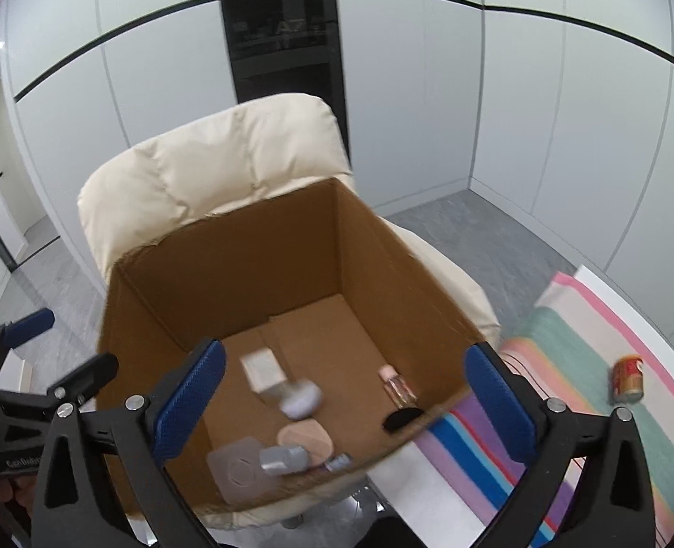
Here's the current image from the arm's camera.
Which one's further back, the surface at <549, 289> or the tan puff seen at <304, 434>?
Answer:
surface at <549, 289>
Distance from camera to the pink-capped bottle seen at <398, 385>: does it exceed 800mm?
Answer:
No.
please estimate depth for the cream armchair seen at <211, 165>
I need it in mm.
Answer:
444
Estimate, in the real 3D scene, the distance from the cream armchair seen at <211, 165> to the surface at <473, 272>. I need it in mm.
Answer:
997
